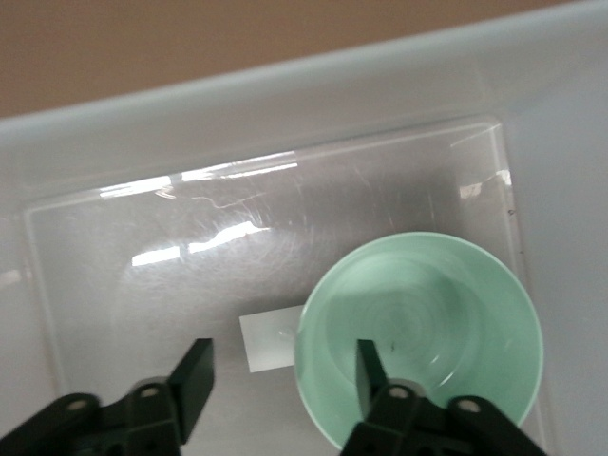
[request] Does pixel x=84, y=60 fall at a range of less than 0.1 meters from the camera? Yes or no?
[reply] No.
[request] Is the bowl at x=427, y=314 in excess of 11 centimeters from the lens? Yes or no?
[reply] Yes.
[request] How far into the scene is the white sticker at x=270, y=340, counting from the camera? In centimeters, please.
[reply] Around 22.7 centimeters.
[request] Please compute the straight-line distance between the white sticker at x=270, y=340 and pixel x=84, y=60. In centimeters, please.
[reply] Around 20.7 centimeters.
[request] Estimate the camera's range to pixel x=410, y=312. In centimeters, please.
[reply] Around 22.3 centimeters.
